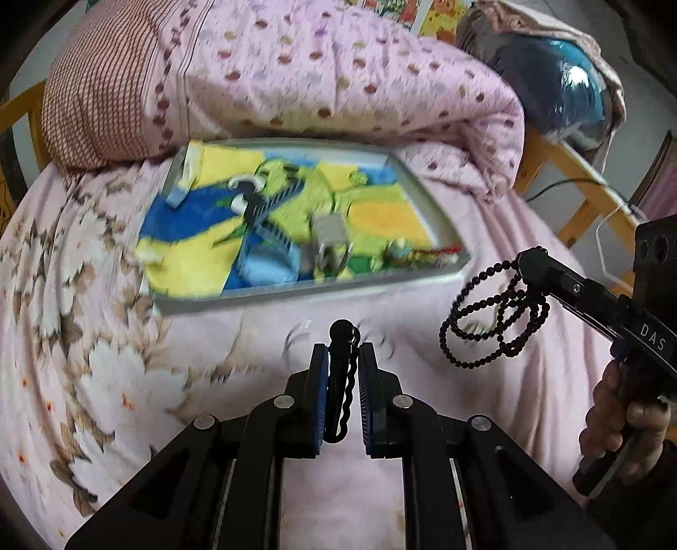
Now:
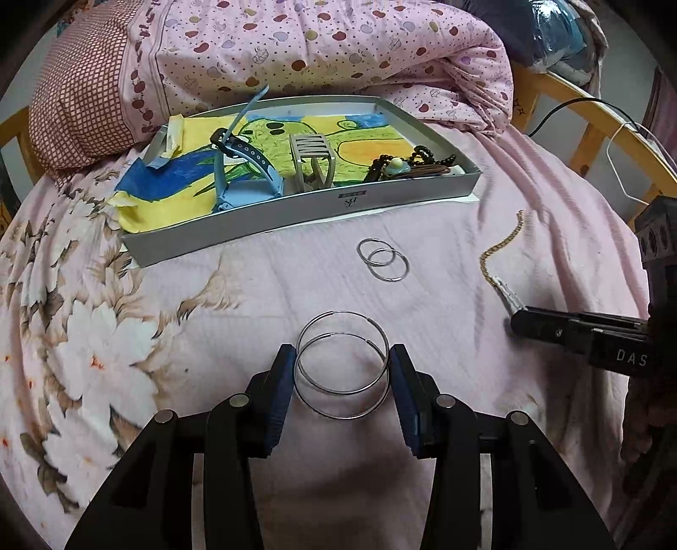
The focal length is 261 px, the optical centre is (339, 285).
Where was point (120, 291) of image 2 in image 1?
[146, 338]
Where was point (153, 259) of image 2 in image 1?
[176, 311]
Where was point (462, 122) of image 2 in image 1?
[465, 186]
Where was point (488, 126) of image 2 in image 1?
[488, 192]
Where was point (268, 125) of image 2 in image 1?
[284, 167]
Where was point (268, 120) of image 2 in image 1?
[285, 161]
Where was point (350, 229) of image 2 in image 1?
[352, 308]
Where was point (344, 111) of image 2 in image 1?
[357, 161]
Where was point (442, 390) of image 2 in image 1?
hidden
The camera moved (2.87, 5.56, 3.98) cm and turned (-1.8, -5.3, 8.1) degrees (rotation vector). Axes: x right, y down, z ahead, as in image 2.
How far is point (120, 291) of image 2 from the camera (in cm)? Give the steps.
Same point in image 1: (146, 338)
Lens distortion: too large to triangulate
Depth by eye ≈ 14.7 cm
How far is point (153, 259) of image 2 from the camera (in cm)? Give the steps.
Same point in image 1: (176, 311)
Lens distortion: too large to triangulate
Depth by eye ≈ 16.3 cm
